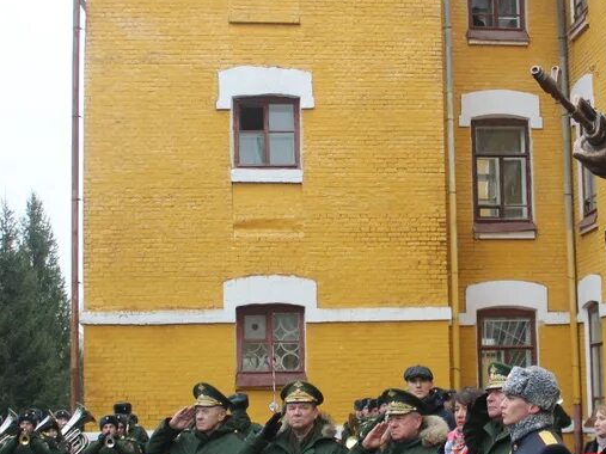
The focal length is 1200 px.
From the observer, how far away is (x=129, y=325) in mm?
17817

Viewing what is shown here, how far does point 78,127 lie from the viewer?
18806 millimetres

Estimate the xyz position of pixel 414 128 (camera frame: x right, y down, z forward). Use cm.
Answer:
(172, -152, 1849)

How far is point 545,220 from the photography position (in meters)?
19.1

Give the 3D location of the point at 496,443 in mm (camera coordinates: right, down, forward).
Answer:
(1015, 1141, 6195)

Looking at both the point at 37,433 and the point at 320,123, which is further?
the point at 320,123

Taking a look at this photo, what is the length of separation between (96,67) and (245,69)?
7.23 feet

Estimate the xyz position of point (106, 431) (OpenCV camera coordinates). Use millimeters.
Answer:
(-2449, 2583, 15308)

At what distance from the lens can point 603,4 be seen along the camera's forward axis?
17.6m

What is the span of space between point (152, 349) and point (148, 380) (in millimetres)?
456

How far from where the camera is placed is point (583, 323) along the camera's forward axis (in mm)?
18443

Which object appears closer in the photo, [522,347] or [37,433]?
[37,433]

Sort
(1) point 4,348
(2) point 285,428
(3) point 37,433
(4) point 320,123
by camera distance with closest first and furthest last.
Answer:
1. (2) point 285,428
2. (3) point 37,433
3. (4) point 320,123
4. (1) point 4,348

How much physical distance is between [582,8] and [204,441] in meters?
12.9

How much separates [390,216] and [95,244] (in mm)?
4391

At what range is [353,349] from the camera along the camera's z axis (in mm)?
17948

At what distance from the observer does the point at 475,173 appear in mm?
19266

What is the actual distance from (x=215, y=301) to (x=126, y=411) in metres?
2.35

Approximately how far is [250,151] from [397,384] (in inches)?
166

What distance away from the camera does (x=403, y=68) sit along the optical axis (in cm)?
1864

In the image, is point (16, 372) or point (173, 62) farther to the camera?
point (16, 372)

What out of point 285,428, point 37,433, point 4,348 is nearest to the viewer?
point 285,428

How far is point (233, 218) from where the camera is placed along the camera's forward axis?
1816 cm
